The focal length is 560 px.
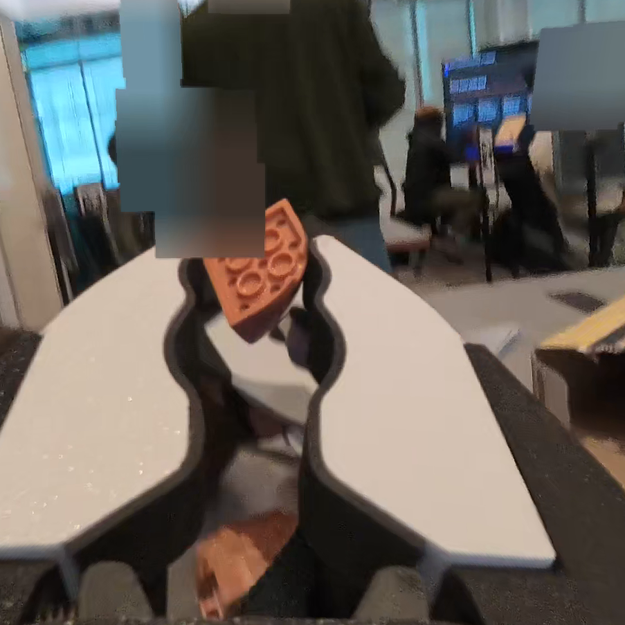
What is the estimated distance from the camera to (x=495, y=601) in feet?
0.208

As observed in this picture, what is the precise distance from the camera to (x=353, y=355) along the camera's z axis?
93 mm

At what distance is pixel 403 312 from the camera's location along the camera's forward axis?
10.4cm

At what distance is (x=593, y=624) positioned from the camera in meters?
0.063

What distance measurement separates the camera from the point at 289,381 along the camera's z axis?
20.4cm

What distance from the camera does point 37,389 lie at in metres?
0.080

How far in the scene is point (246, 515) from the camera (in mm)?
386

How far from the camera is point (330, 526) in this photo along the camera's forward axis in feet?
0.246

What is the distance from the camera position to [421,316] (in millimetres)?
104
